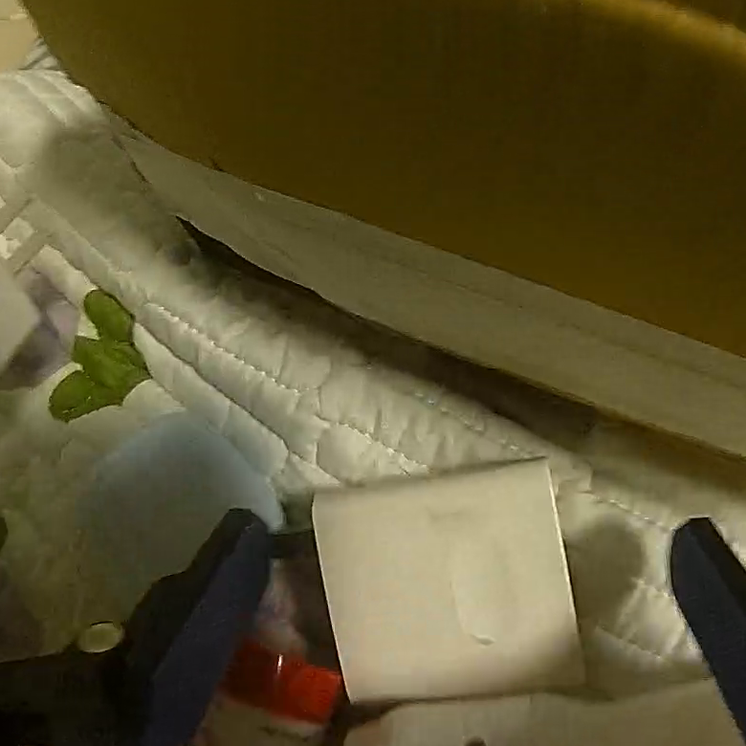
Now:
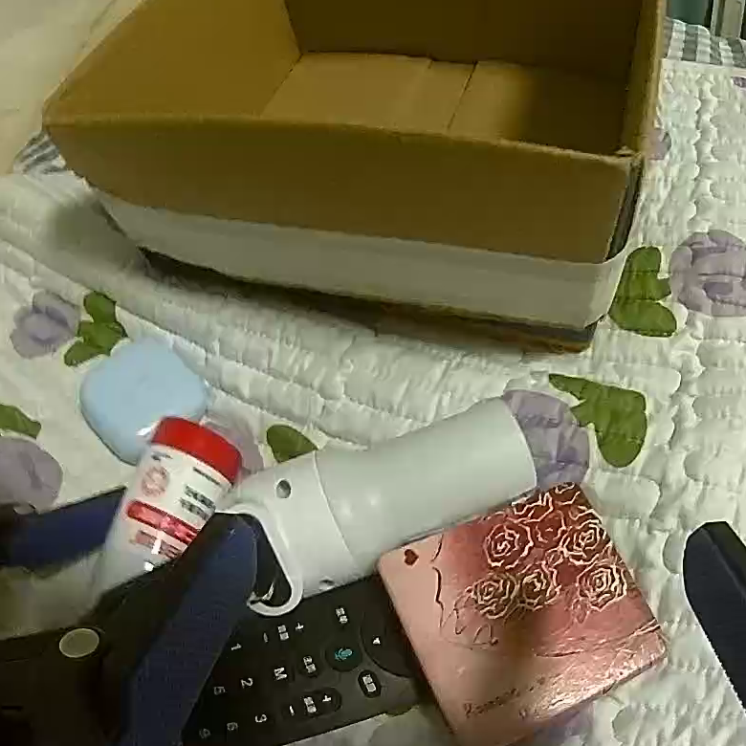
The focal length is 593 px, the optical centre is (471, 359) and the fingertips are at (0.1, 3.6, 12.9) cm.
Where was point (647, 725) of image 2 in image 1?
out of view
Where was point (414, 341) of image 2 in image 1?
[639, 480]
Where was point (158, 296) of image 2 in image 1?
[208, 322]
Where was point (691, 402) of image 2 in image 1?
out of view
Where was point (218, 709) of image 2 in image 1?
out of view
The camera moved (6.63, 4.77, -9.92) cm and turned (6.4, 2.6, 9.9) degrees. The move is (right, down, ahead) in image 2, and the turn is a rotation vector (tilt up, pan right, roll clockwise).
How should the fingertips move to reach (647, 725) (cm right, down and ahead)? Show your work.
Match in image 1: out of view, so can't triangulate
Depth ~ 14.0 cm
Right of the camera ~ 5.0 cm
Down from the camera ~ 10.5 cm
Offset = (right, down, depth) - fingertips = (5.0, 10.5, 14.0) - (0.1, 3.6, 12.9) = (4.9, 6.9, 1.1) cm
Between the fingers? no
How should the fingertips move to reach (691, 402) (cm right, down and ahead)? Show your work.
Match in image 1: out of view, so can't triangulate
Depth ~ 20.6 cm
Right of the camera ~ 8.0 cm
Down from the camera ~ 1.6 cm
Offset = (right, down, depth) - fingertips = (8.0, 1.6, 20.6) - (0.1, 3.6, 12.9) = (7.9, -2.0, 7.7) cm
Between the fingers? no
